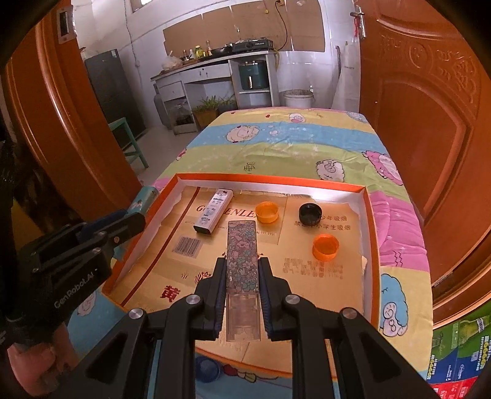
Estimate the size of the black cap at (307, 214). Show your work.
True size ≈ 3.1 cm
Endpoints: (298, 214), (322, 214)
Size in pixels = 322 − 298 = 24 px
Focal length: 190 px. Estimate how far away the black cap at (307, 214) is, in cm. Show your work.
Depth = focal length × true size ÷ size in pixels = 190 × 3.1 ÷ 24 = 24.5 cm
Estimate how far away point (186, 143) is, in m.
1.732
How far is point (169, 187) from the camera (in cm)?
29.6
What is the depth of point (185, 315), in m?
0.067
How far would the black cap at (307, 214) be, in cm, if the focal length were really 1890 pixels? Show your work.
Depth = focal length × true size ÷ size in pixels = 1890 × 3.1 ÷ 24 = 244.1 cm
